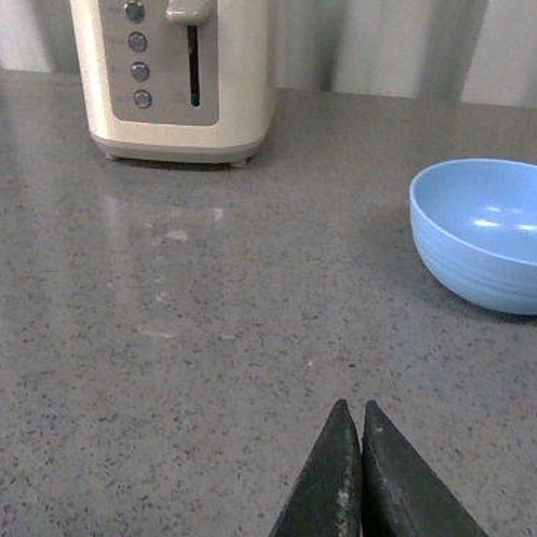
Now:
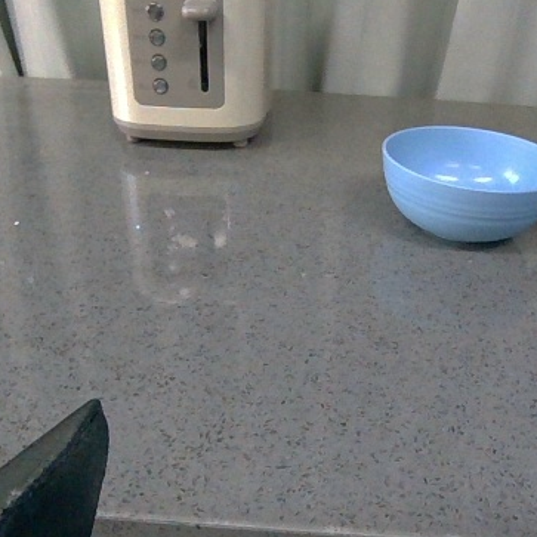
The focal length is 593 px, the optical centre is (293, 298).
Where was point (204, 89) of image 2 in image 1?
[195, 103]
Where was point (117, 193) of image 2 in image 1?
[89, 232]
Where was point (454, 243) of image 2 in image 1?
[495, 313]
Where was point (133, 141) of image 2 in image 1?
[113, 159]
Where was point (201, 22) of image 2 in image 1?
[191, 27]
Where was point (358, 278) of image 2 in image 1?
[379, 368]
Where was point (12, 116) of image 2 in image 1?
out of view
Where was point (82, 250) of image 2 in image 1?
[38, 321]
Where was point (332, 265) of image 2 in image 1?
[346, 347]
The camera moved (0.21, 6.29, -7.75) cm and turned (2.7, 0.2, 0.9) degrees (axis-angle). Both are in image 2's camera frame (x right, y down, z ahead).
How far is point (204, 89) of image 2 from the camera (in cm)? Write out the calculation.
Same point in image 1: (195, 103)
Lens distortion: small
Corrected for the turn = (195, 103) rotated by (-2.7, -0.2, -0.9) degrees = (191, 135)
Disparity in y = 135 - 89 = 46 px
Pixels from centre = 135 - 298 = -163 px
Depth = (focal length × move down - pixels from centre × move ahead) / disparity = (593 × 6.29 - (-163) × (-7.75)) / 46 = (3729.97 - 1263.25) / 46 = 2466.72 / 46 = 53.6 cm
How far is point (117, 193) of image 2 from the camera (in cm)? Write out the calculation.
Same point in image 1: (89, 232)
Lens distortion: small
Corrected for the turn = (89, 232) rotated by (-2.7, -0.2, -0.9) degrees = (87, 263)
Disparity in y = 263 - 193 = 70 px
Pixels from centre = 263 - 298 = -35 px
Depth = (focal length × move down - pixels from centre × move ahead) / disparity = (593 × 6.29 - (-35) × (-7.75)) / 70 = (3729.97 - 271.25) / 70 = 3458.72 / 70 = 49.4 cm
